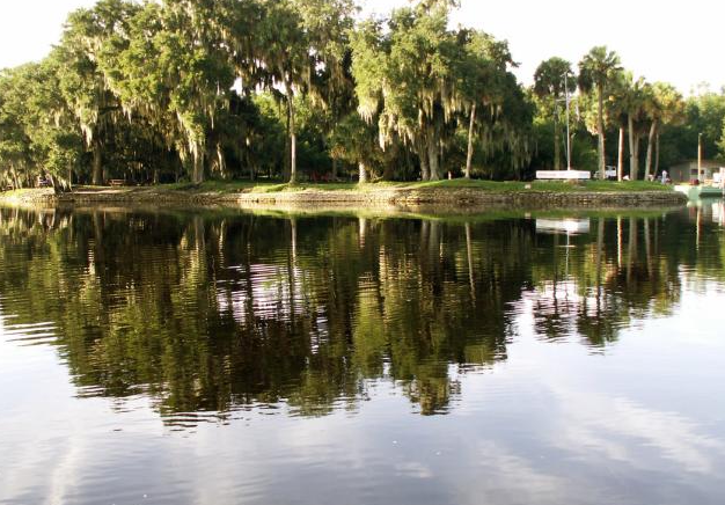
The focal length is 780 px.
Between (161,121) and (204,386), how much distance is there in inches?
2580

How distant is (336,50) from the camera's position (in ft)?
228

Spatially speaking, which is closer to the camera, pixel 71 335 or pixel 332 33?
pixel 71 335

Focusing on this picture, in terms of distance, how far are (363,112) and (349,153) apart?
655cm

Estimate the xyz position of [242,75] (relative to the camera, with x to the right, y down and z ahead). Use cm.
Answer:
(-1127, -1660, 7299)

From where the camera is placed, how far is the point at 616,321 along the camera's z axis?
15.6 meters

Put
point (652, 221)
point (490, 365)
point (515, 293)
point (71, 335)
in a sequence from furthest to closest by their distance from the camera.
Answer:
point (652, 221) → point (515, 293) → point (71, 335) → point (490, 365)

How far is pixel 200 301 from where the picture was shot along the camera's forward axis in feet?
58.3

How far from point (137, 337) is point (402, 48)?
2069 inches

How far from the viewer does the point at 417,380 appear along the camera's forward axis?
11174 millimetres

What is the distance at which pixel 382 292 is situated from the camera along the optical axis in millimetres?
18885

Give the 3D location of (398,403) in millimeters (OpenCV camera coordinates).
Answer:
(470, 1949, 10033)

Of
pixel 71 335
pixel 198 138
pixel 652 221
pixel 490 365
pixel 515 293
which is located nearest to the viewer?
pixel 490 365

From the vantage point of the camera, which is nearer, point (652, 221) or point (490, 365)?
point (490, 365)

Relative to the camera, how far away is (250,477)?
25.3 ft

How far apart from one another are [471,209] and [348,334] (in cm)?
4558

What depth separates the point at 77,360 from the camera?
12.5 metres

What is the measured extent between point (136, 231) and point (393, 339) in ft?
95.1

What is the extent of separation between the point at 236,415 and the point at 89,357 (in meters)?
4.25

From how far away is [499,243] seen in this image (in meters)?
30.7

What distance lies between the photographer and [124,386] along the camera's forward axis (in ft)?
36.2

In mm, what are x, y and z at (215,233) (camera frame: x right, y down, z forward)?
(-7109, -926, 37607)

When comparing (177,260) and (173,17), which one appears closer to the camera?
(177,260)
